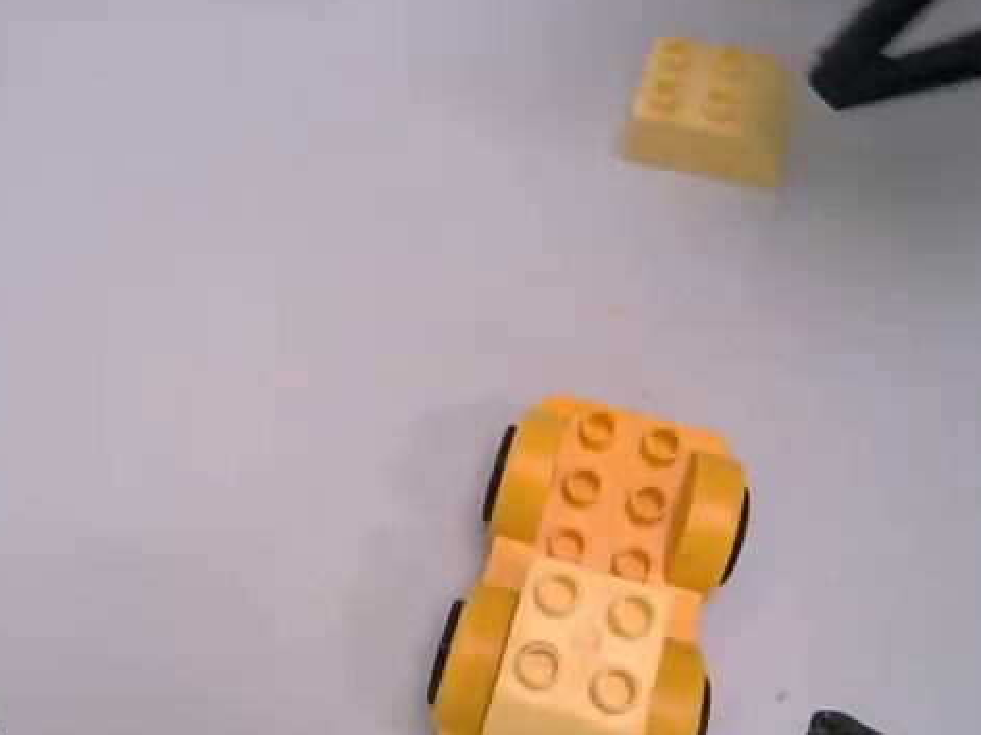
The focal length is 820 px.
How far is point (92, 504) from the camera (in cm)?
23.5
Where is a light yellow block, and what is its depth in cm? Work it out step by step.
Position in the image: (711, 115)
Edges: (639, 95), (788, 125)
Size in the image = sqrt((788 - 639)^2 + (125 - 95)^2) = 152 px
Real size ≈ 4.6 cm
Depth = focal length * real size / size in the image = 820 * 4.6 / 152 = 24.8 cm
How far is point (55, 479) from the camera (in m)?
0.238
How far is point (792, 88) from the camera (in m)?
0.264
